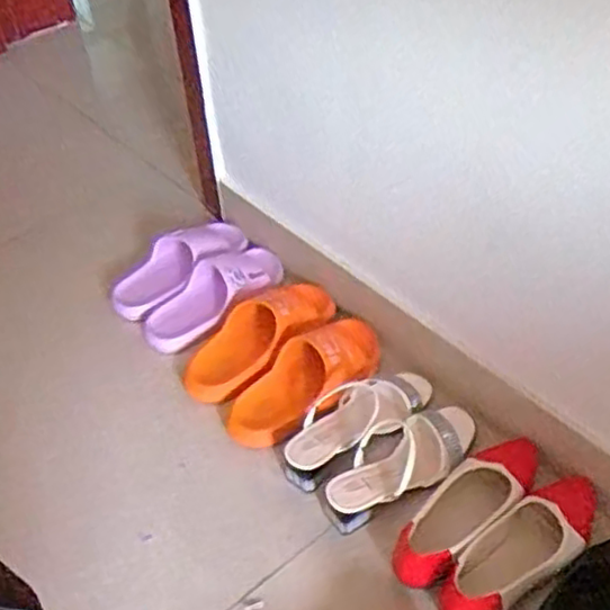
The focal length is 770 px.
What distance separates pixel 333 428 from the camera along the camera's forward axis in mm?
1000

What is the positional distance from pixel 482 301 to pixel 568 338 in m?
0.13

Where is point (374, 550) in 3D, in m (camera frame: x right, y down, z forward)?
(0.082, 0.290, 0.890)

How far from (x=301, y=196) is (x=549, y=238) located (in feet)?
1.28

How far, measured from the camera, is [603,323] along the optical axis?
1049 millimetres

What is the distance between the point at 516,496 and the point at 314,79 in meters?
0.62

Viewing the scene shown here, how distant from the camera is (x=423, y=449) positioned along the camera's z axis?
953 mm

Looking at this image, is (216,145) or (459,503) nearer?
(459,503)

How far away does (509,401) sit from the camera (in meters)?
1.10

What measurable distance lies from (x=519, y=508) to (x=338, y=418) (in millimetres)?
256

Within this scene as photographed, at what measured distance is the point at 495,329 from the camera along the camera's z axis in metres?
1.11

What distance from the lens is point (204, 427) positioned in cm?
103.6

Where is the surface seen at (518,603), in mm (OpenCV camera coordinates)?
(230, 322, 808)

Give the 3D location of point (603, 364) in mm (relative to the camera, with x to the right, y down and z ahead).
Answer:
(410, 82, 1058)

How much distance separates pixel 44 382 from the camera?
1.32m

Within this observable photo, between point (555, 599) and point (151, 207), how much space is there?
33.13 inches

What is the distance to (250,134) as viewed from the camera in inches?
47.55

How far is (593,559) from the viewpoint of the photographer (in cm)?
83.6

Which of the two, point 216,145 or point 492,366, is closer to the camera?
point 492,366

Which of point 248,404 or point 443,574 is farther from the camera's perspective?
point 248,404

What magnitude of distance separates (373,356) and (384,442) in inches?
5.39

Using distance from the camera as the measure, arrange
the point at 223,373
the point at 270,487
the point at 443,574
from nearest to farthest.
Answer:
the point at 443,574 → the point at 270,487 → the point at 223,373

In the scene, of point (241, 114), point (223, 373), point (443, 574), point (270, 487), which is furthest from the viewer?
point (241, 114)
